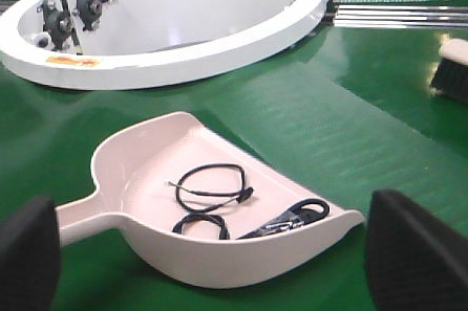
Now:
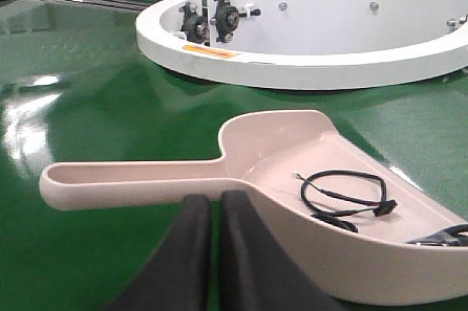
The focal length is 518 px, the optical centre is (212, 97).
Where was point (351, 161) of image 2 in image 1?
[215, 153]
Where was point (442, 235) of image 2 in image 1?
[287, 214]
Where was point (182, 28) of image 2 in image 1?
[44, 28]
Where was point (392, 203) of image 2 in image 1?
[250, 190]
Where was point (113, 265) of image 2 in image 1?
hidden
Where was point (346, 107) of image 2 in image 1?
[210, 95]
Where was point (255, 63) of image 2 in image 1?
[120, 67]
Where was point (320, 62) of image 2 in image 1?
[180, 56]
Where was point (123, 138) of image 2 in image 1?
[2, 171]
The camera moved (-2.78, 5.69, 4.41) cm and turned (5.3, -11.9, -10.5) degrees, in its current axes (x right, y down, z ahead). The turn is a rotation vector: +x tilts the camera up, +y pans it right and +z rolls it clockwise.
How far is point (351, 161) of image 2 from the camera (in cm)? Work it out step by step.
Match in image 1: (215, 153)
Lens distortion: small
Without the rotation = (215, 153) rotated by (-5.3, 11.9, 10.5) degrees = (309, 213)
Disparity in y = 213 - 161 = 52 px
Pixels from centre = 213 - 97 = 116 px
Depth = (focal length × move down - pixels from centre × move ahead) / disparity = (518 × 5.69 - 116 × 4.41) / 52 = (2947.42 - 511.56) / 52 = 2435.86 / 52 = 46.8 cm
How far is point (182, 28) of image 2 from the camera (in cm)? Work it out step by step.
Match in image 1: (44, 28)
Lens distortion: small
Without the rotation = (44, 28) rotated by (-5.3, 11.9, 10.5) degrees = (168, 60)
Disparity in y = 60 - 28 = 32 px
Pixels from centre = 60 - 97 = -37 px
Depth = (focal length × move down - pixels from centre × move ahead) / disparity = (518 × 5.69 - (-37) × 4.41) / 32 = (2947.42 - (-163.17)) / 32 = 3110.59 / 32 = 97.2 cm
